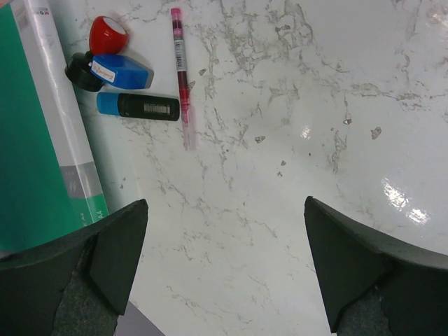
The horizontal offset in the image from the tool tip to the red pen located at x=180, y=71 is 47 mm left.
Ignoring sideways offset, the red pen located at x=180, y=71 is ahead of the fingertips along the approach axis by 173 mm.
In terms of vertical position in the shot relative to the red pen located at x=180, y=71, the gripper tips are further down.
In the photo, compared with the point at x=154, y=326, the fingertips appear higher.
